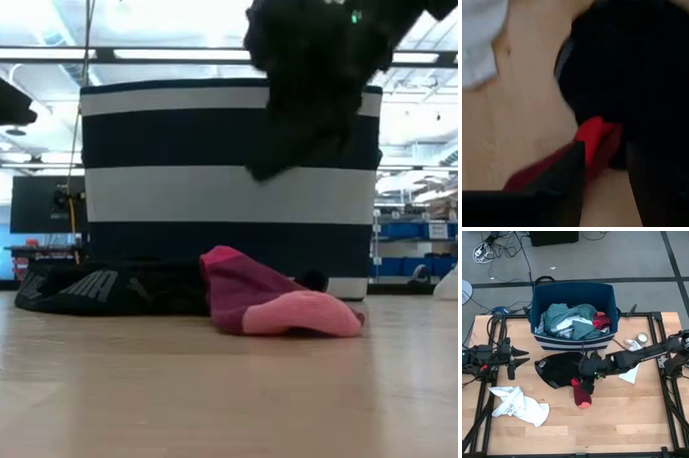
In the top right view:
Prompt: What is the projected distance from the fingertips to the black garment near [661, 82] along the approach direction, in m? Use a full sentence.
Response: Measured along the approach axis, the fingertips are short of the black garment near [661, 82] by 0.135 m.

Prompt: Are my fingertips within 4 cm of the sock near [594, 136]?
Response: No

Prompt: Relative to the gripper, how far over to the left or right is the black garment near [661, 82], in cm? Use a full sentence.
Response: To line the gripper up with the black garment near [661, 82], it needs to move 7.5 cm right.

